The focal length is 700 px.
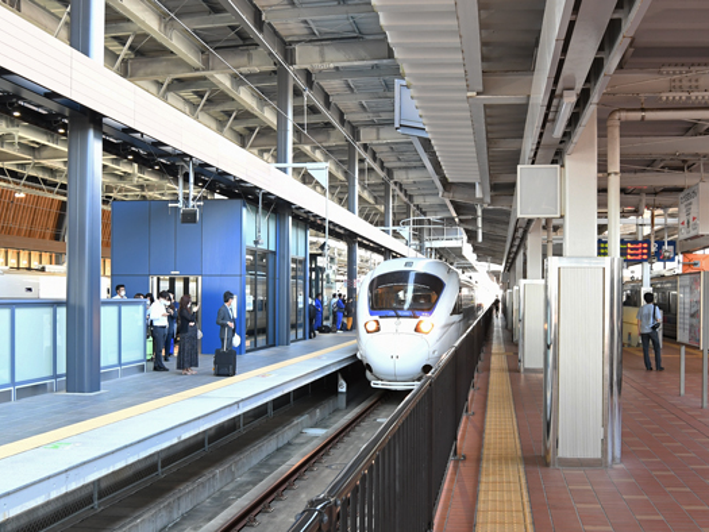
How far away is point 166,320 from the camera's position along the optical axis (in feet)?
43.2

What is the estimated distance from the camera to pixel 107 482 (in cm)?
774

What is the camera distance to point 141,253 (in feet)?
53.3

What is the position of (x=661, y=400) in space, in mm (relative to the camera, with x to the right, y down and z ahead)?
(4662, 2043, 10493)

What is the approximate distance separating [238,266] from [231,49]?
6219 mm

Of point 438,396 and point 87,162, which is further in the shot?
point 87,162

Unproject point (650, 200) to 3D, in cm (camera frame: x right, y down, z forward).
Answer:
(660, -146, 1540)

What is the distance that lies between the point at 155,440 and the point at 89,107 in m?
4.58

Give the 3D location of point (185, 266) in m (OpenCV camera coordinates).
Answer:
(-3.92, 0.02, 16.25)

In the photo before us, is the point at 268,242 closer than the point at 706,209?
No

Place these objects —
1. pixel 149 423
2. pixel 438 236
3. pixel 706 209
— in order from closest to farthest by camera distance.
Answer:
pixel 149 423 < pixel 706 209 < pixel 438 236

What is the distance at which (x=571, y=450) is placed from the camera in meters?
6.46

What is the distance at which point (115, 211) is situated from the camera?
54.1ft

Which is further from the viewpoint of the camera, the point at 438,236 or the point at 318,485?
the point at 438,236

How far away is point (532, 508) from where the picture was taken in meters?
5.19

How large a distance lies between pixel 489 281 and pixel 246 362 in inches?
2614

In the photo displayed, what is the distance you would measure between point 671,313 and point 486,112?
60.4 ft

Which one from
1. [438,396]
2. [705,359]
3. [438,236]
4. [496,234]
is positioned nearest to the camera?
[438,396]

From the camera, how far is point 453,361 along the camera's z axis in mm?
6566

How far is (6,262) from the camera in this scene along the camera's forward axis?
28.0 m

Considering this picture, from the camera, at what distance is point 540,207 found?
23.3 feet

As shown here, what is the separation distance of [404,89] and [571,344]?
6.20m

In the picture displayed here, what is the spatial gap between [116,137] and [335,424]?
21.2 feet
